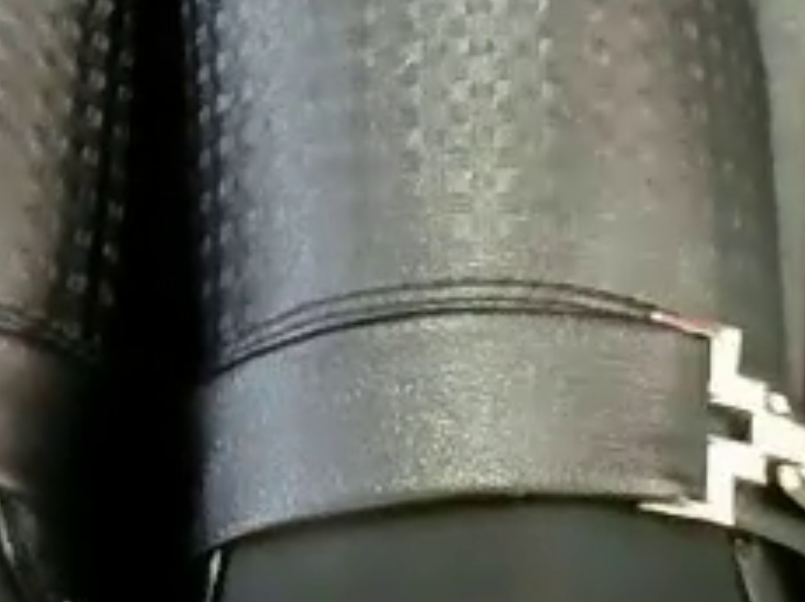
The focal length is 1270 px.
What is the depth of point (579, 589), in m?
0.124
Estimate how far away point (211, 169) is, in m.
0.160
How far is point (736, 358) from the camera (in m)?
0.142
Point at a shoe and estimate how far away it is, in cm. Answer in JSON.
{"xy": [488, 211], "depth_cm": 13.9}
